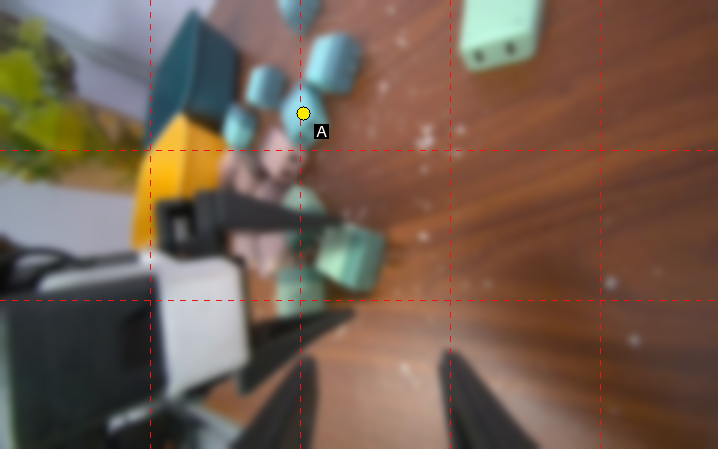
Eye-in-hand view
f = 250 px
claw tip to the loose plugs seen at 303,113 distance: 0.231 metres
